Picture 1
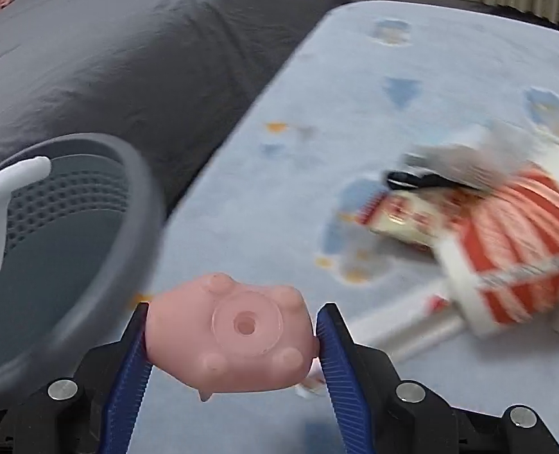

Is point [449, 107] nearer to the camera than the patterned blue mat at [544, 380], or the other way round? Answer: The patterned blue mat at [544, 380]
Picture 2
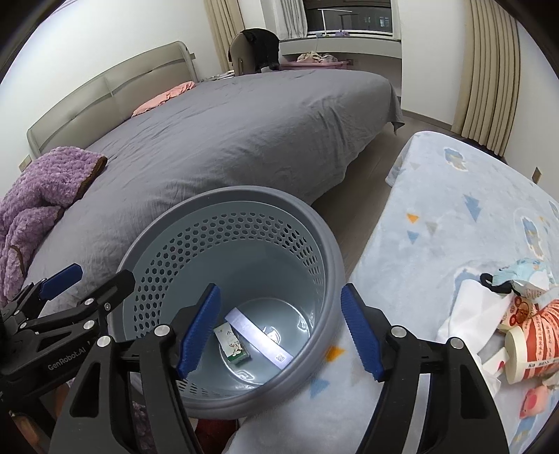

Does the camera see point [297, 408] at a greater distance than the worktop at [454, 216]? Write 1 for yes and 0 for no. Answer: 0
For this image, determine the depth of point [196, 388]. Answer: 182 mm
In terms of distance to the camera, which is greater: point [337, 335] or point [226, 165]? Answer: Point [226, 165]
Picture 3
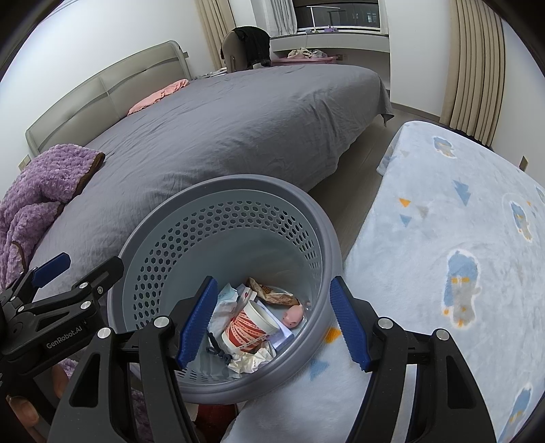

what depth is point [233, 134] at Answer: 385 mm
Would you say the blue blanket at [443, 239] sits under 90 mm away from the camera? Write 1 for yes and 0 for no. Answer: 0
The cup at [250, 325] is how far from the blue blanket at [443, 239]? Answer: 290 mm
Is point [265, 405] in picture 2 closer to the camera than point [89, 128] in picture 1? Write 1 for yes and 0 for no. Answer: 1
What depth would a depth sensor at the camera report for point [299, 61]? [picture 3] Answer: 1608 mm
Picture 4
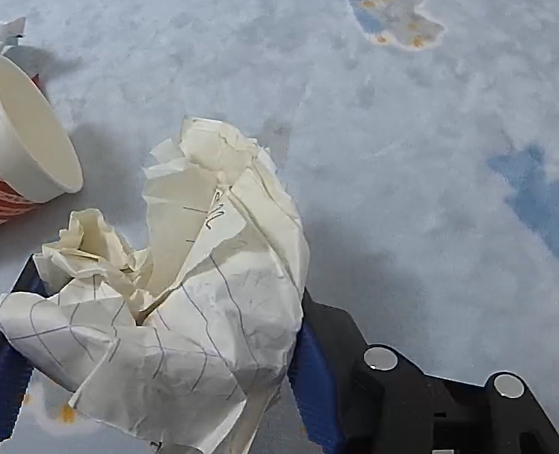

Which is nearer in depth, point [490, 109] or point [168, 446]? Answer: Point [168, 446]
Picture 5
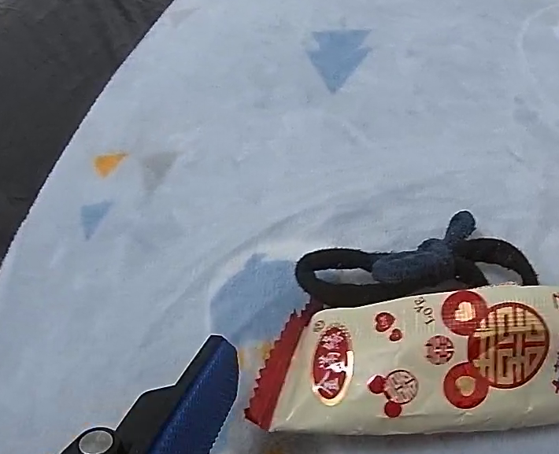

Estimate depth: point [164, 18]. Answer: 285 mm
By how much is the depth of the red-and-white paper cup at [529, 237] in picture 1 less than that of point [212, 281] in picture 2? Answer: 225 mm
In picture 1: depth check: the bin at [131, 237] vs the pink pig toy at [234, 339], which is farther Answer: The bin
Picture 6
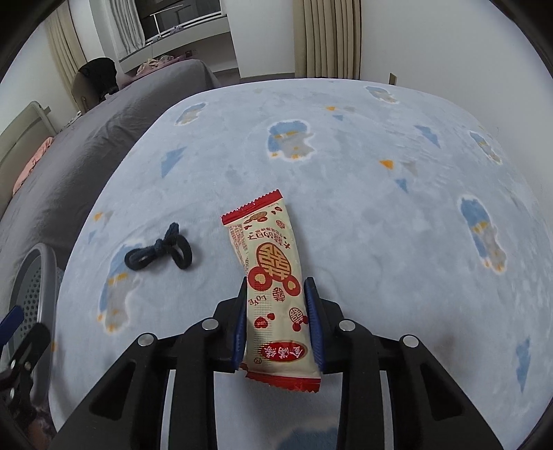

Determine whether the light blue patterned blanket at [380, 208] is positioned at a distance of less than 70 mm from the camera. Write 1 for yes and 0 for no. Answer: 0
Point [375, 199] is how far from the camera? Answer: 163 mm
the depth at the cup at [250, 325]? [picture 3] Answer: 302 mm
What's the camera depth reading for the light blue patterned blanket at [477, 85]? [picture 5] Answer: 203 mm
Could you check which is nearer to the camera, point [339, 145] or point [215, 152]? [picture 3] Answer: Point [215, 152]
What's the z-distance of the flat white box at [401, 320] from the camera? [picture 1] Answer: 179 mm
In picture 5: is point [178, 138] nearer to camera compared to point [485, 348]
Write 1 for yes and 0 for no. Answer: 0
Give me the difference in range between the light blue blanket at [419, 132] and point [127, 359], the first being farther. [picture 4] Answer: 125 mm
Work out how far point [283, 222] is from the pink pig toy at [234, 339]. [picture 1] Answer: 156 mm
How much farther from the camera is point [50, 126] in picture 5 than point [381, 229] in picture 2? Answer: 295 mm
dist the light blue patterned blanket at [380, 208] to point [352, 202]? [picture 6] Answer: 24 mm
